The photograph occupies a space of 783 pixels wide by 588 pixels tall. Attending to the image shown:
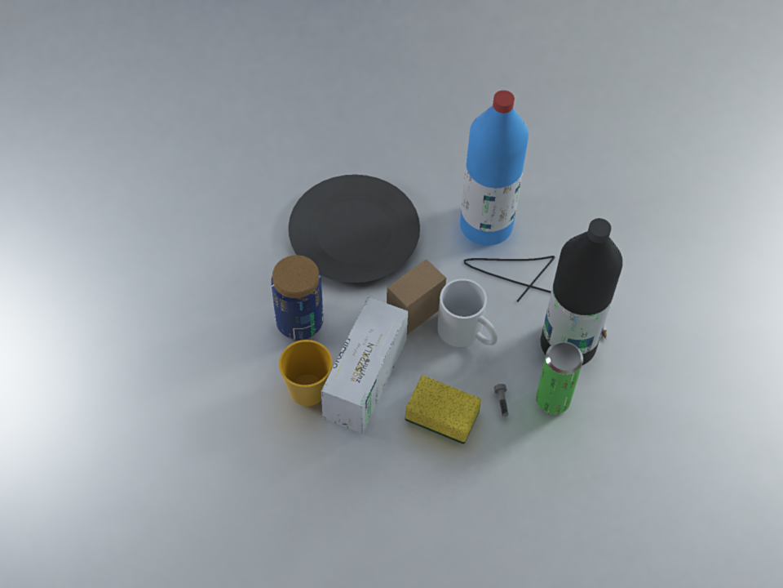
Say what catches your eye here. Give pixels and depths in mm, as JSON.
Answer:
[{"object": "bolt", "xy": [502, 401], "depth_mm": 1886}, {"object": "box", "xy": [364, 365], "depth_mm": 1829}]

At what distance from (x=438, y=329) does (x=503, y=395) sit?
151mm

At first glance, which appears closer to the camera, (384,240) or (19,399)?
(19,399)

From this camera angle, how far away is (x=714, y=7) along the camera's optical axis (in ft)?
7.685

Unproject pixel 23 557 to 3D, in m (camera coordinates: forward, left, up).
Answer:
(1.759, 0.513, -0.366)

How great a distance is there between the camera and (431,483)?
1829mm

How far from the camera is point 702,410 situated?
189.9cm

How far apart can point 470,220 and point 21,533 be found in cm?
82.4

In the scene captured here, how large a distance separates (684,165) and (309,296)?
718 millimetres

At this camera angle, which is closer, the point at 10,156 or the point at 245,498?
the point at 245,498

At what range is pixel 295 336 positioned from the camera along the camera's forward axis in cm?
193.6

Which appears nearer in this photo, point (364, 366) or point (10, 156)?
point (364, 366)

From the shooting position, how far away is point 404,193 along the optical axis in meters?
2.082

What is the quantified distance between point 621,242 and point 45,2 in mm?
1138

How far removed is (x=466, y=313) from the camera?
1.978m

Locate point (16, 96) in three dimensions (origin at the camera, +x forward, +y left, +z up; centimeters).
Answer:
(220.0, 65.3, 34.3)

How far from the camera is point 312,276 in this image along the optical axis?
1853 millimetres

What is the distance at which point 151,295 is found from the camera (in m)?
1.990
